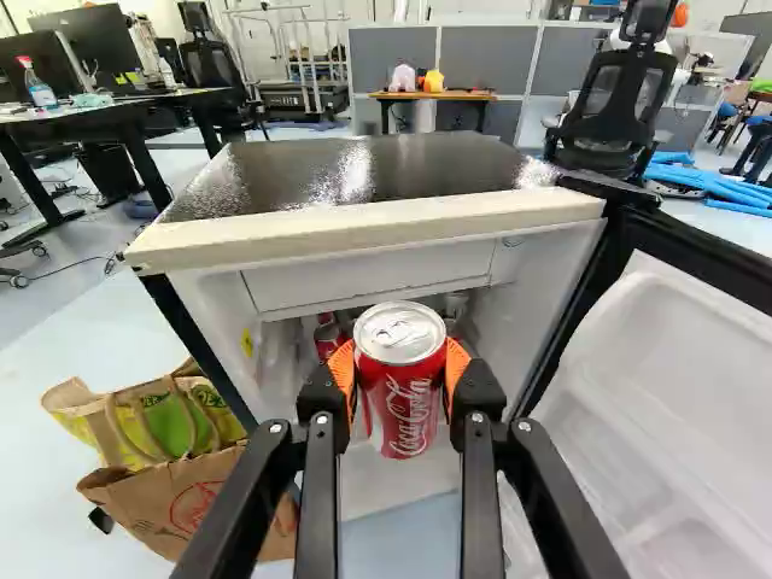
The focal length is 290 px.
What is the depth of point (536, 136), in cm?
287.5
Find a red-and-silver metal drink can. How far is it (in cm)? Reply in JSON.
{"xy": [398, 334], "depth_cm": 17.3}
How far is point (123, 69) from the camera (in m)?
1.56
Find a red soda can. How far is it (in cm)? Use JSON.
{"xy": [328, 337], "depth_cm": 54.0}
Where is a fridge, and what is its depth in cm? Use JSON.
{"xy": [618, 320], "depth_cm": 26.6}
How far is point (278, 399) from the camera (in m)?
0.42
